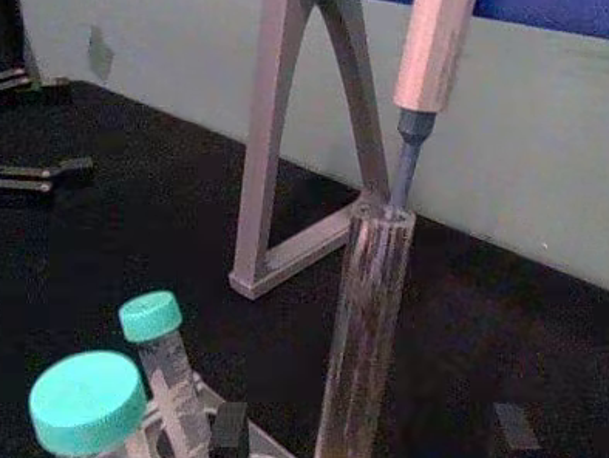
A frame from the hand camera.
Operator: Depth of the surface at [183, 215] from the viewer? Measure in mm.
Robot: roughly 539 millimetres
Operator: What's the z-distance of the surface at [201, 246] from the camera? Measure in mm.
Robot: roughly 496 millimetres
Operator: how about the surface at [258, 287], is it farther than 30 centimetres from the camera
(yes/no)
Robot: yes
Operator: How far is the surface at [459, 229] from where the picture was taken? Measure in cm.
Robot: roughly 50 centimetres
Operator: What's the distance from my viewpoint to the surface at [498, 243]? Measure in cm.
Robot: roughly 48 centimetres
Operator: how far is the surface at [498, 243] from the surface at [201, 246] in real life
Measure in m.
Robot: roughly 0.24 metres
